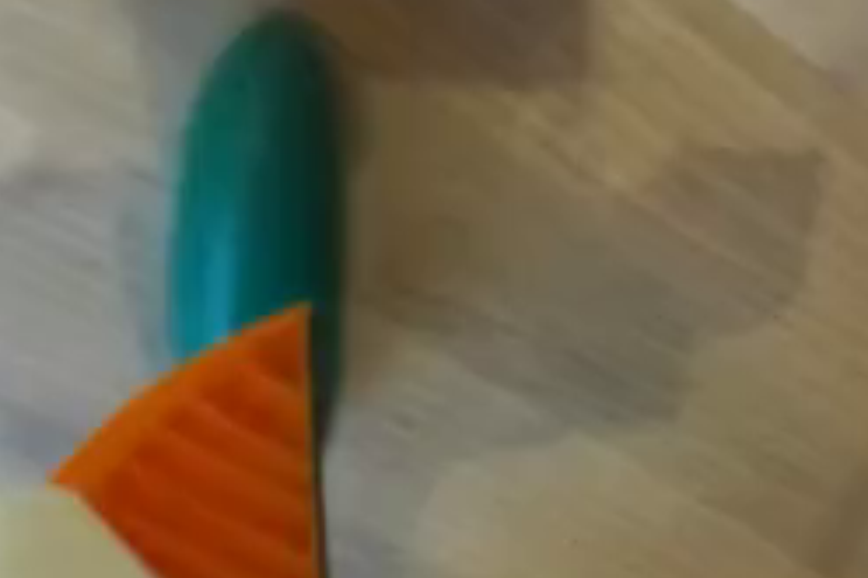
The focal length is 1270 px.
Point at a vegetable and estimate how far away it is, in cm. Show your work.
Pixel: (253, 169)
Endpoints: (169, 210), (344, 210)
Span in the image = 344 − 169 = 175 px
Physical span ≈ 3.2 cm
Distance from the camera = focal length × physical span ÷ span in the image = 1270 × 3.2 ÷ 175 = 23.2 cm
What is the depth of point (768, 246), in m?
0.28
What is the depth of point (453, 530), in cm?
28.8
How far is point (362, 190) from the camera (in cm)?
25.6
